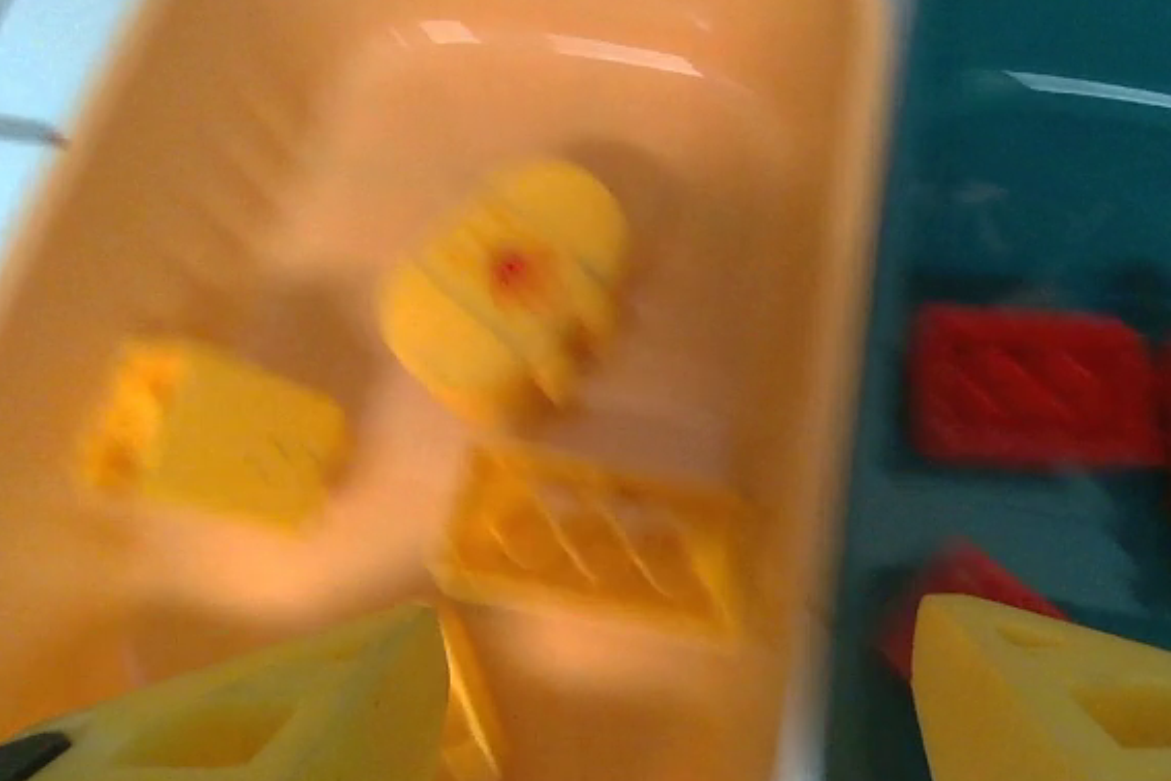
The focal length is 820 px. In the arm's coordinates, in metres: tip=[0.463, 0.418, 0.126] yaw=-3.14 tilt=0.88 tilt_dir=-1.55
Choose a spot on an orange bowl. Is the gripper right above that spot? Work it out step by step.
Orange bowl: pixel (246, 27)
Where the gripper would land: (685, 674)
Offset right in the image ≈ -0.106 m
Offset up in the image ≈ 0.151 m
Image right, in the arm's axes = (cos(yaw), sin(yaw)) = (cos(-3.14), sin(-3.14)) = (-1.000, -0.002)
Image up, in the arm's axes = (-sin(yaw), cos(yaw)) = (0.002, -1.000)
Move = offset right * image right + offset up * image up = -0.106 * (-1.000, -0.002) + 0.151 * (0.002, -1.000) = (0.106, -0.151) m
Target = tip + move = (0.463, 0.418) + (0.106, -0.151) = (0.569, 0.267) m
Length of the move = sqrt(0.106^2 + (-0.151)^2) = 0.184 m
Lined up (within 0.02 m)? 0.184 >= 0.02, so no
